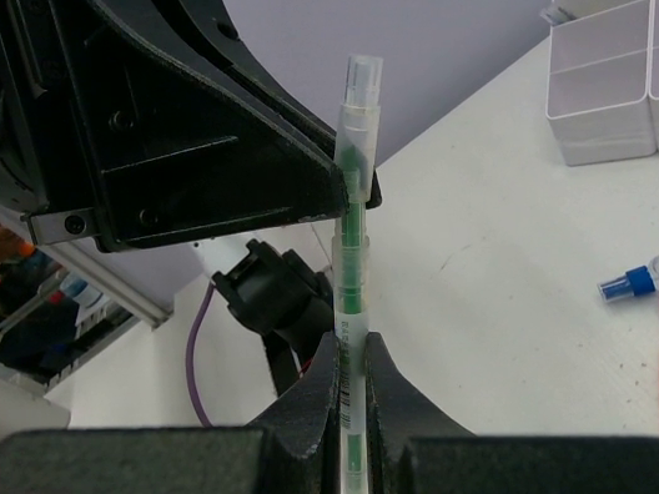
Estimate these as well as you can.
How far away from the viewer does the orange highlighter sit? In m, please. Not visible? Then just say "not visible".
not visible

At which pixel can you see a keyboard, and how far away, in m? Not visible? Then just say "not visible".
not visible

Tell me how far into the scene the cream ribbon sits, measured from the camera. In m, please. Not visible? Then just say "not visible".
not visible

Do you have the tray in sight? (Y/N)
Y

